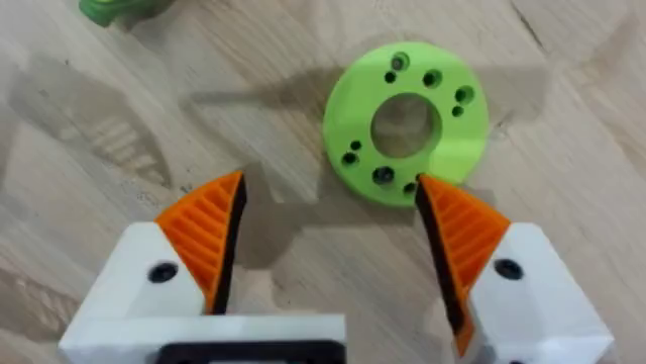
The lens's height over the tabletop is 0.218 m.
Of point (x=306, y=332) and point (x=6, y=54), point (x=306, y=332) is higher.
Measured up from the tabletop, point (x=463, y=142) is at 0.019 m.
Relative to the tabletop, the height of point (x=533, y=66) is 0.000 m.
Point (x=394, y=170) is 0.017 m above the tabletop.
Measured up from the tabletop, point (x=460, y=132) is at 0.019 m.
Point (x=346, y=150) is 0.018 m above the tabletop.
